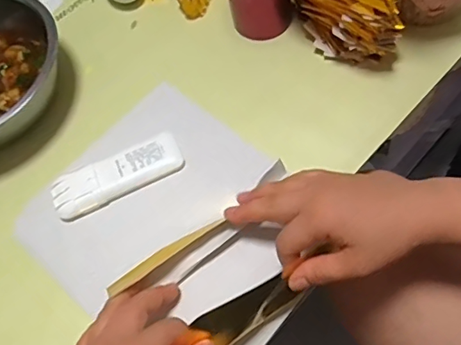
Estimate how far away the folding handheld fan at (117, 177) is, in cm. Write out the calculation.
Edge pixels: (52, 204), (179, 149)
Actual size ≈ 13.5 cm
Apparent size = √((179 - 52)² + (204 - 149)²) = 138 px
Focal length ≈ 490 px
Depth = focal length × actual size / apparent size = 490 × 13.5 / 138 = 47.9 cm
